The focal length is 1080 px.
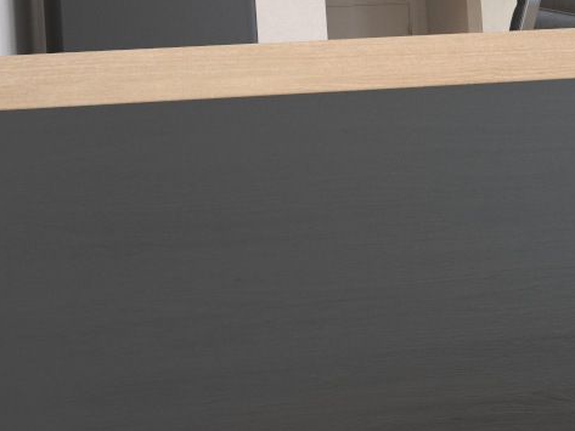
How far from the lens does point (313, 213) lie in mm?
856

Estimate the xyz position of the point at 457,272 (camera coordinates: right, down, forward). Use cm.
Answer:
(14, 5, 86)

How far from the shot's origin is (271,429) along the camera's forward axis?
86 cm

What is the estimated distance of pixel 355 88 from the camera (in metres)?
0.85

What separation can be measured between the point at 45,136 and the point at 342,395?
0.30m

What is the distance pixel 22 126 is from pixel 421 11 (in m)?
7.87

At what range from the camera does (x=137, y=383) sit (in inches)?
33.6

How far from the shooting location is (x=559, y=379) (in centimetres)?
87

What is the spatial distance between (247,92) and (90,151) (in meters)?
0.13

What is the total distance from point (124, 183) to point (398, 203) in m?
0.21

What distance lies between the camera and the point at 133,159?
33.5 inches

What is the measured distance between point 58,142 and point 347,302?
25 centimetres

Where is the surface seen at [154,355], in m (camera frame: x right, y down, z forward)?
(-0.10, 0.11, 0.85)

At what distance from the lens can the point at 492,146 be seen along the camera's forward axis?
0.86 m

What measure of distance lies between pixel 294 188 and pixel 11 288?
23 cm

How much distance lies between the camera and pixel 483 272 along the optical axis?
0.86m

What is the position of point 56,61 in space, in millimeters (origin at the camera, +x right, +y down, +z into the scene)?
(-176, -119, 845)

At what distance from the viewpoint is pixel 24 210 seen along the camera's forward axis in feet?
2.78
